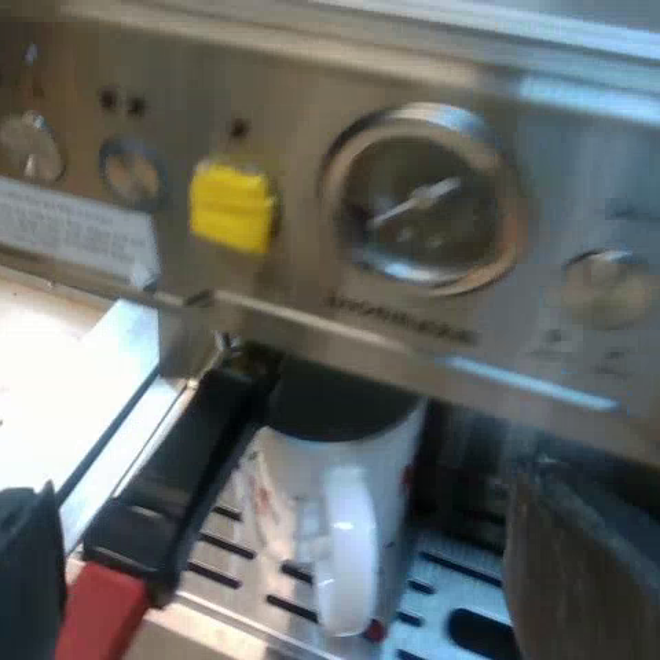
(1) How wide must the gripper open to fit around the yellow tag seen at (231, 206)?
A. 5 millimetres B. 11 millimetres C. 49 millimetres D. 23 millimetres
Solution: D.
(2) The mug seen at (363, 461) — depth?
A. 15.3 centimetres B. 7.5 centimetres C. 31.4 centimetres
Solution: C.
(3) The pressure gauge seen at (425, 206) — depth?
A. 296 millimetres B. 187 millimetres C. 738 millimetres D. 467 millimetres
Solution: B.
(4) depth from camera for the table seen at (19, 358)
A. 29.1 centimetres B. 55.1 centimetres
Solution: B.
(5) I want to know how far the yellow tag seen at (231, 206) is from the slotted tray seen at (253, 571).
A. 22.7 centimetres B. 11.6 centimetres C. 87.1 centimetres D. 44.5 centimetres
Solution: A.
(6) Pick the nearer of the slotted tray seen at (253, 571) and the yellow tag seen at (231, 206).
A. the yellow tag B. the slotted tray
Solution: A.
